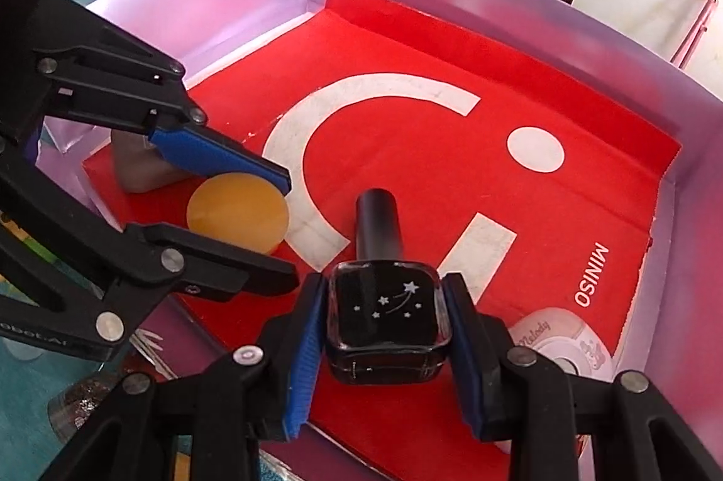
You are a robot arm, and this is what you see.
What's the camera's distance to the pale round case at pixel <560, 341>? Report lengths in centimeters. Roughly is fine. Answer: The depth is 10cm.
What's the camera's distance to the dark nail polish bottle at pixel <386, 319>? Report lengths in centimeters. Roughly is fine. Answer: The depth is 10cm.
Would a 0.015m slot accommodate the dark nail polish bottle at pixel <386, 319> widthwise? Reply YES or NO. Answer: NO
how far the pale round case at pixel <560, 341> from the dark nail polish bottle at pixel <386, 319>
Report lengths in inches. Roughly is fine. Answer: ~2in
